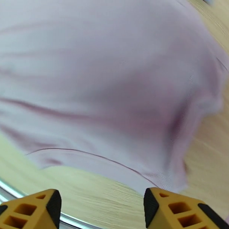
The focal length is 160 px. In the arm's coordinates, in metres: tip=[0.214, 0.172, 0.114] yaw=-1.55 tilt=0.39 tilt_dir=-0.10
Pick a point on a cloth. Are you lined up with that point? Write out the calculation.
Cloth: at (95, 83)
Where the gripper would land: (98, 149)
Offset right in the image ≈ -0.002 m
Offset up in the image ≈ 0.082 m
Image right, in the arm's axes = (cos(yaw), sin(yaw)) = (cos(-1.55), sin(-1.55)) = (0.021, -1.000)
Image up, in the arm's axes = (-sin(yaw), cos(yaw)) = (1.000, 0.021)
Move = offset right × image right + offset up × image up = -0.002 × (0.021, -1.000) + 0.082 × (1.000, 0.021) = (0.082, 0.004) m
Goal = tip + move = (0.214, 0.172) + (0.082, 0.004) = (0.296, 0.176) m
Length of the move = √(0.082² + 0.004²) = 0.082 m
Lined up (within 0.02 m)? 0.082 ≥ 0.02, so no
